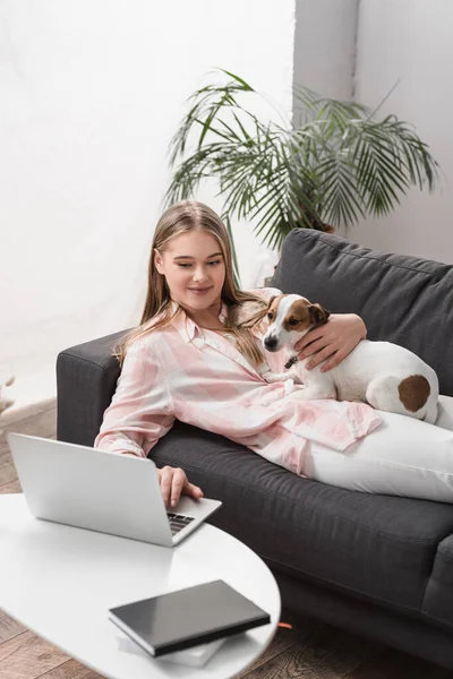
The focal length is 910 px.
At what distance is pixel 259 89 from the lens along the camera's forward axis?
3.79 m

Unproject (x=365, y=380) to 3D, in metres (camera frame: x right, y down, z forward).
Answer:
(0.31, 0.09, 2.04)

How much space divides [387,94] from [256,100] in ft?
1.94

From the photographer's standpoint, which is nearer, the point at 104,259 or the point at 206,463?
the point at 206,463

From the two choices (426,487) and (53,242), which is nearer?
(426,487)

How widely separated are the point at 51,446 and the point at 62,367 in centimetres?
82

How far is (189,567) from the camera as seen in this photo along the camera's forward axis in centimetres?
143

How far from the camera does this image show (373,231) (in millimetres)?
4145

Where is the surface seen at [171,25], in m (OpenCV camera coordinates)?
(-0.23, -1.29, 3.72)

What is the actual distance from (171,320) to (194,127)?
191cm

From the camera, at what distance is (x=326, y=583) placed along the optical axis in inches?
72.6

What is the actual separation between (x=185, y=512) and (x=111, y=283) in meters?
2.27

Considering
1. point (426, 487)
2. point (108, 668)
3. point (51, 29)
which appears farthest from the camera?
point (51, 29)

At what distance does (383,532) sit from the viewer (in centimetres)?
174

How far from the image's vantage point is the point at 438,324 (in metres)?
2.20

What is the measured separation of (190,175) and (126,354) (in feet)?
4.50

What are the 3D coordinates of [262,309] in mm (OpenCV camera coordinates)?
(89, -75, 2266)

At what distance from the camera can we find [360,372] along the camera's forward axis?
2.04 m

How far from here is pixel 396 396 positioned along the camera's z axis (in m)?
1.98

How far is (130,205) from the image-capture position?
3764mm

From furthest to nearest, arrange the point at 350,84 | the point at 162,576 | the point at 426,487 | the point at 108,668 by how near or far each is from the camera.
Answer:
the point at 350,84 → the point at 426,487 → the point at 162,576 → the point at 108,668

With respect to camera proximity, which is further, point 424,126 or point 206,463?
point 424,126

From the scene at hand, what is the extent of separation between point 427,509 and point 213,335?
679 millimetres
